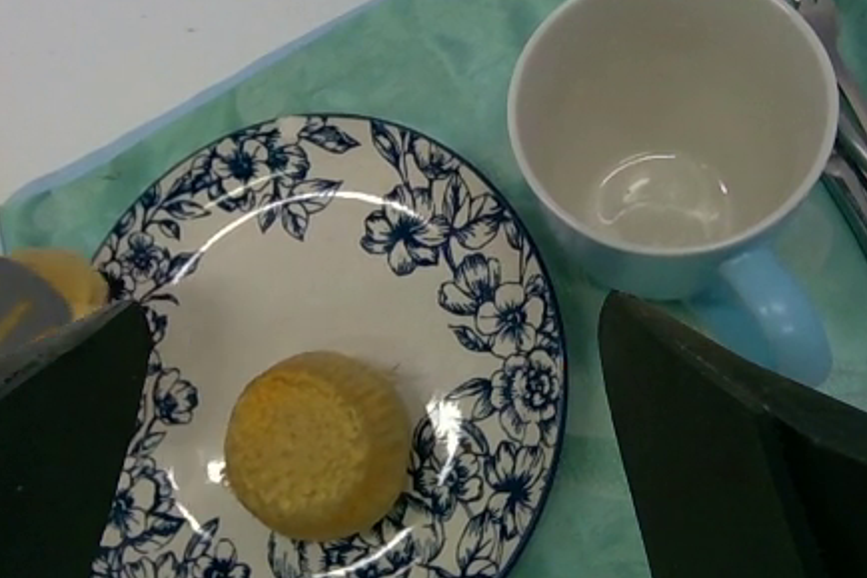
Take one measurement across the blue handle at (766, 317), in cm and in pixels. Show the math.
Actual size ≈ 3.5 cm
Opposite edges: (720, 271), (826, 377)
Apparent size = √((826 - 720)² + (377 - 271)²) = 150 px
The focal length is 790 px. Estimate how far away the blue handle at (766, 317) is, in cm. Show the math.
Depth = focal length × actual size / apparent size = 790 × 3.5 / 150 = 18.4 cm
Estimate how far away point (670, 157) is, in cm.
29.2
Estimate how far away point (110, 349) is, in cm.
13.1
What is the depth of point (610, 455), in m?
0.271
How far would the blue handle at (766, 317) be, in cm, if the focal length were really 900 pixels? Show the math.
Depth = focal length × actual size / apparent size = 900 × 3.5 / 150 = 21.0 cm
